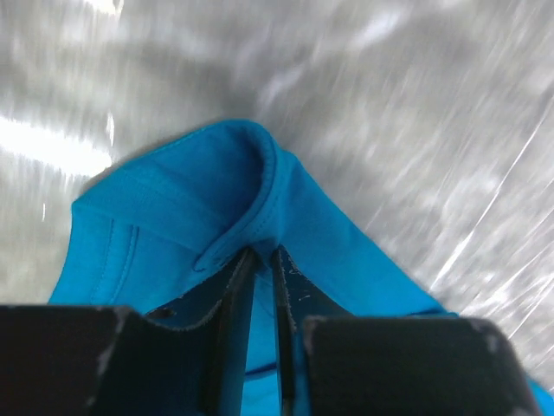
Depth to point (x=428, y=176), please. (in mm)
160 mm.
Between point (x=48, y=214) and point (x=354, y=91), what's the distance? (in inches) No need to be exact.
5 in.
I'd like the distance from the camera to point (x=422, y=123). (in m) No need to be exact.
0.15 m.
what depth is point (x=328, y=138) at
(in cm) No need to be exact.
14 cm.
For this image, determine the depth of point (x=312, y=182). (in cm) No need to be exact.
14 cm.
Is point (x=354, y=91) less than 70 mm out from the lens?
No.
